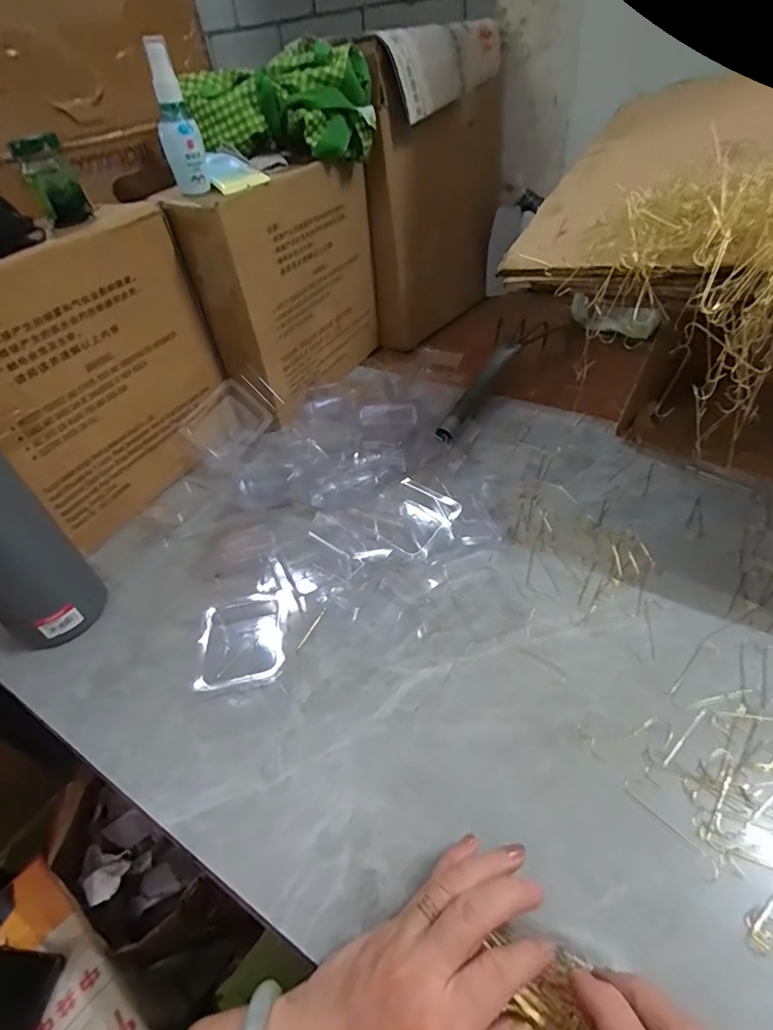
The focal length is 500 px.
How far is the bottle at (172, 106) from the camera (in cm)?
48.5
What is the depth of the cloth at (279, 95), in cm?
58.7
